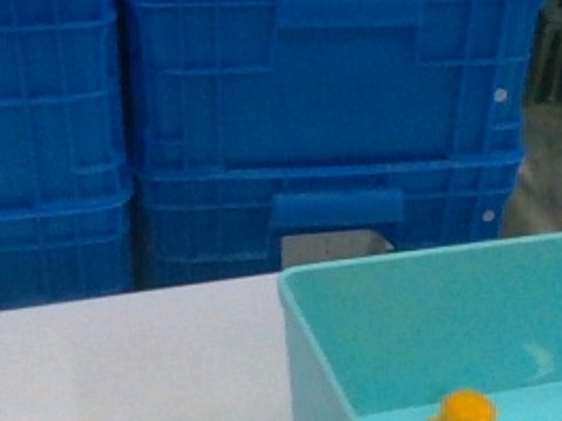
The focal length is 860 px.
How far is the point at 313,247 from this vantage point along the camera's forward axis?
2.304 feet

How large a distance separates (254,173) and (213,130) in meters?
0.047

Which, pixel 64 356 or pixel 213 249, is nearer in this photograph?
pixel 64 356

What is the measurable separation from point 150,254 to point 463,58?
29.6 cm

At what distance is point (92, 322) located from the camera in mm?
567

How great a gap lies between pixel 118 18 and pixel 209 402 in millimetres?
295

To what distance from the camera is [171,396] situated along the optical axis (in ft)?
1.638

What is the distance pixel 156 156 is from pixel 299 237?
13.2cm

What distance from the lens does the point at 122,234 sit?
25.18 inches

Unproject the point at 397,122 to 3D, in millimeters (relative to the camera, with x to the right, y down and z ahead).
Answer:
(90, -68, 679)

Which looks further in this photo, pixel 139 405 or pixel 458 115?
pixel 458 115

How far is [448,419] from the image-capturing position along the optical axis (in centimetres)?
39.6

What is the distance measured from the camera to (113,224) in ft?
2.074

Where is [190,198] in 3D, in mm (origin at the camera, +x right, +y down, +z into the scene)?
(-71, -9, 673)

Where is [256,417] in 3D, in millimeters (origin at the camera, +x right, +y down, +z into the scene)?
(-14, 118, 480)

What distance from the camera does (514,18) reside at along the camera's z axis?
2.160 feet

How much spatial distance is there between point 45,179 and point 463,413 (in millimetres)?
345

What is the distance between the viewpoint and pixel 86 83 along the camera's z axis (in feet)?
1.916

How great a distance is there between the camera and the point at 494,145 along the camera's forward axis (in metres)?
0.702

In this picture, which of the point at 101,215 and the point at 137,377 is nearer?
the point at 137,377

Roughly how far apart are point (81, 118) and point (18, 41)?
0.067 m
